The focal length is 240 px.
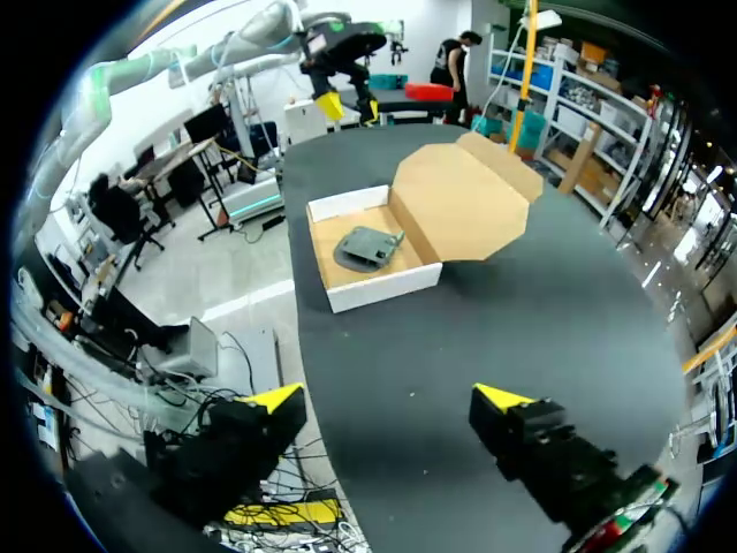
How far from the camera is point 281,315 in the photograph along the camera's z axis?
1.172 metres

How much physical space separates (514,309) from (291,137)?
3046 millimetres

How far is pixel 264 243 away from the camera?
1.502 m

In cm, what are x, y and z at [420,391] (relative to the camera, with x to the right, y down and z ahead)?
(3.9, 10.3, 24.4)

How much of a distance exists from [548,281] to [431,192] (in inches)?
9.30

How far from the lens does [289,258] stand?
1.407 m

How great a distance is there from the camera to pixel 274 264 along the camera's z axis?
1387 millimetres

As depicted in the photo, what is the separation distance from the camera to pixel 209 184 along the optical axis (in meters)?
2.136

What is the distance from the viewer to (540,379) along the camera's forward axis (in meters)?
0.240

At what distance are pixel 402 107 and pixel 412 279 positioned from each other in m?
1.393

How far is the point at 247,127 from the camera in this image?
1.266 m

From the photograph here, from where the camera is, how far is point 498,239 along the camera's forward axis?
25.1 centimetres

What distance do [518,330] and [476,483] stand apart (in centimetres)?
19.7

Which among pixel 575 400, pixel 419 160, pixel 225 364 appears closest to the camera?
pixel 575 400

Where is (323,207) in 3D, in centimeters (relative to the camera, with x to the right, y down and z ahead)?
(-10.4, -14.7, 38.2)

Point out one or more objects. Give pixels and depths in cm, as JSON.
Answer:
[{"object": "box", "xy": [369, 288], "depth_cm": 27.9}]

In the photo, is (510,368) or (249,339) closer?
(510,368)

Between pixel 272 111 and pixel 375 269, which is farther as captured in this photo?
pixel 272 111
